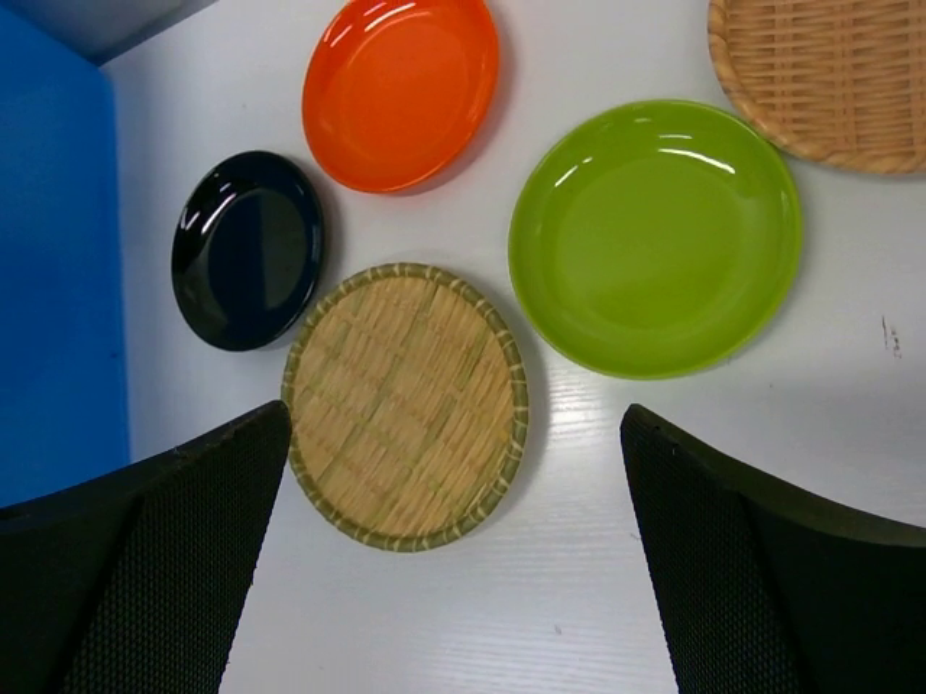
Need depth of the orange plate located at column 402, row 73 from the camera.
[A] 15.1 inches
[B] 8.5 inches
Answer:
A
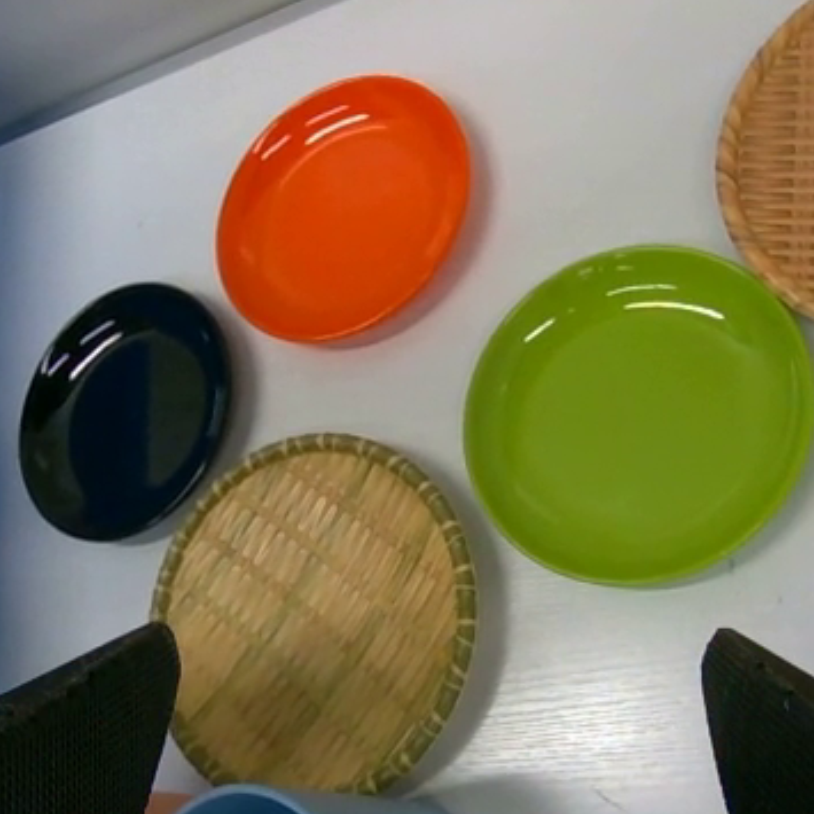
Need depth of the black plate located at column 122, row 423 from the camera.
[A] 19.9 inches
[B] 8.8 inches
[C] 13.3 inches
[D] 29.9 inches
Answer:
A
